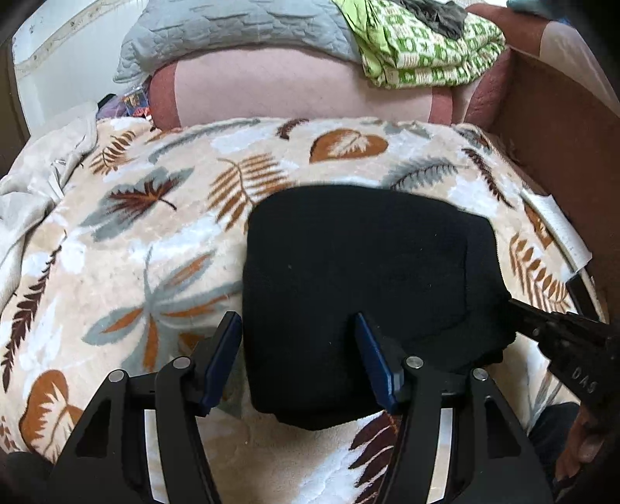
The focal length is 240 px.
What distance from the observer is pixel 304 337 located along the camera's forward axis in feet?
0.378

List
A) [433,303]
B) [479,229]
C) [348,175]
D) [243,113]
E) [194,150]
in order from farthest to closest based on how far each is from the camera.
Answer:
[243,113], [194,150], [348,175], [479,229], [433,303]

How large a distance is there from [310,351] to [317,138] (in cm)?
34.6

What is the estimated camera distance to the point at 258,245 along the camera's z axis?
147 mm

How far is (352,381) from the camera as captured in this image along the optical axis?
101 millimetres

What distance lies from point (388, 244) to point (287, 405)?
0.371 ft

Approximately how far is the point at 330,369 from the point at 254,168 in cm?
26.4

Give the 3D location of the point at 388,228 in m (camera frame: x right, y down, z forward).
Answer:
(0.061, -0.016, 0.151)

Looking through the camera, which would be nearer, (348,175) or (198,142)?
(348,175)

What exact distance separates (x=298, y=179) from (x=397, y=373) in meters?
0.250

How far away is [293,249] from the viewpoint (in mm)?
143

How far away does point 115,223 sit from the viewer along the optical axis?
0.223 meters

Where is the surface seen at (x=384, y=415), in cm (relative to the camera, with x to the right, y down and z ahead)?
(5.8, 10.8, 12.4)

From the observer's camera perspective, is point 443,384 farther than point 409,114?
No

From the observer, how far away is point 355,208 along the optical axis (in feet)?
0.516

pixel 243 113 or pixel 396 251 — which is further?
pixel 243 113

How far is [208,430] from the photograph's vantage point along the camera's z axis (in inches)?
4.46

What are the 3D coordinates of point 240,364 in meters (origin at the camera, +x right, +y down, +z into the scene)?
(-0.039, 0.076, 0.147)

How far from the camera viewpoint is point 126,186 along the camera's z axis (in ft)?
0.883

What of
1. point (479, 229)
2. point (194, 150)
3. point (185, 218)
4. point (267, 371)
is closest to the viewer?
point (267, 371)

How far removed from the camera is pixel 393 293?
0.436 ft

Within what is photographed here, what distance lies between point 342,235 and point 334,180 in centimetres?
15.5

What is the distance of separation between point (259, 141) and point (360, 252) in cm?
29.0
